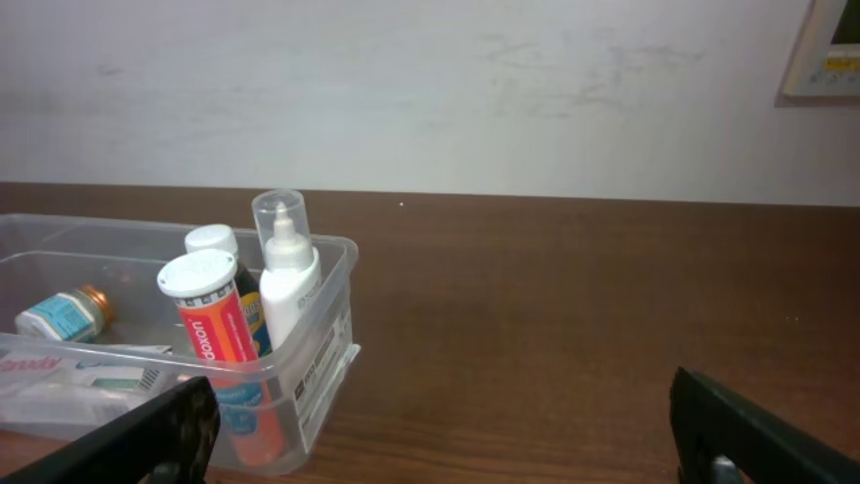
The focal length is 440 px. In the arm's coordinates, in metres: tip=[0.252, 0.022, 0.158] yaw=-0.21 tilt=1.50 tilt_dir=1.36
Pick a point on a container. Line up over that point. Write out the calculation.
Container: at (63, 253)
Where the gripper would land: below the picture
Gap right in the picture ≈ -0.301 m
Gap up in the picture ≈ 0.238 m
Picture right, in the arm's axes = (cos(yaw), sin(yaw)) = (cos(-0.21), sin(-0.21)) = (0.978, -0.208)
Picture up, in the arm's axes = (-sin(yaw), cos(yaw)) = (0.208, 0.978)
Move = gap right × picture right + gap up × picture up = -0.301 × (0.978, -0.208) + 0.238 × (0.208, 0.978) = (-0.245, 0.295) m
Target = tip + move = (0.252, 0.022) + (-0.245, 0.295) = (0.007, 0.317) m
Distance to move = √((-0.245)² + 0.295²) = 0.383 m
Lined up before moving (within 0.02 m)? 0.383 ≥ 0.02, so no
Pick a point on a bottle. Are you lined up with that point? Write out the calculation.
Bottle: at (290, 277)
Where the gripper would land: below the picture
Gap right in the picture ≈ -0.086 m
Gap up in the picture ≈ 0.161 m
Picture right, in the arm's axes = (cos(yaw), sin(yaw)) = (cos(-0.21), sin(-0.21)) = (0.978, -0.208)
Picture up, in the arm's axes = (-sin(yaw), cos(yaw)) = (0.208, 0.978)
Move = gap right × picture right + gap up × picture up = -0.086 × (0.978, -0.208) + 0.161 × (0.208, 0.978) = (-0.051, 0.175) m
Target = tip + move = (0.252, 0.022) + (-0.051, 0.175) = (0.201, 0.197) m
Distance to move = √((-0.051)² + 0.175²) = 0.182 m
Lined up (within 0.02 m)? 0.182 ≥ 0.02, so no
